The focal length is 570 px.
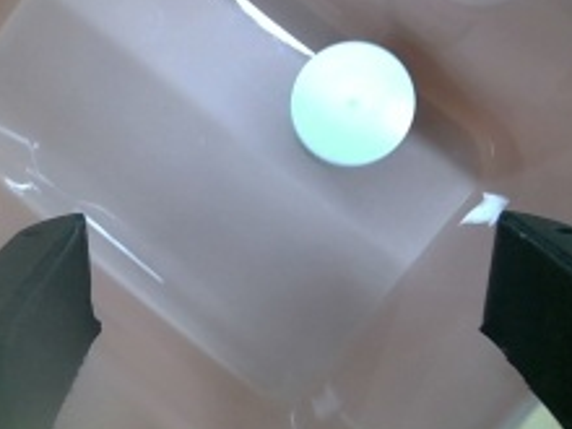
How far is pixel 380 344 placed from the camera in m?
0.240

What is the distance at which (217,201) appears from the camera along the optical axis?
0.243 meters

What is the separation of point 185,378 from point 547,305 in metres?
0.193

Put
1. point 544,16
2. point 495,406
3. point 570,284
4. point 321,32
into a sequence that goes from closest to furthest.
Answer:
point 570,284 < point 495,406 < point 544,16 < point 321,32

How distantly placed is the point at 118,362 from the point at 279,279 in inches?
3.19

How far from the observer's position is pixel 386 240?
9.60 inches

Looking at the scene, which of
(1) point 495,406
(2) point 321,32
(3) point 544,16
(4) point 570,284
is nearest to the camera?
(4) point 570,284

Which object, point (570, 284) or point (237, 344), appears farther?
point (237, 344)

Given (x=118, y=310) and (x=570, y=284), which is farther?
(x=118, y=310)

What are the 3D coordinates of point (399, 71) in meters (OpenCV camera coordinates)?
(0.035, -0.046, 0.184)

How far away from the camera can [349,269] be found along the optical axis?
24.5cm

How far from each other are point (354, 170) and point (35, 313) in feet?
0.603

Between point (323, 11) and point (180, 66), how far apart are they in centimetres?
6.4

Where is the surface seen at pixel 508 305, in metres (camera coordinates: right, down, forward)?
(0.036, 0.015, 0.095)

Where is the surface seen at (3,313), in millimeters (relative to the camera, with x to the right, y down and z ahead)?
(-34, 12, 65)

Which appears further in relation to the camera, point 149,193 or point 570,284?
point 149,193

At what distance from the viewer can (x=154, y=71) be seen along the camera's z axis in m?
0.240

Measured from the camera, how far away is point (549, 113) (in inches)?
7.06

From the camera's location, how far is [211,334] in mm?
247

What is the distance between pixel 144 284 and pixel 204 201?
0.045 metres

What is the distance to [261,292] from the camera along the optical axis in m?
0.245

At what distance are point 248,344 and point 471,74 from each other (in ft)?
0.463

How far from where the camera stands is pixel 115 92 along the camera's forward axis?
9.47 inches
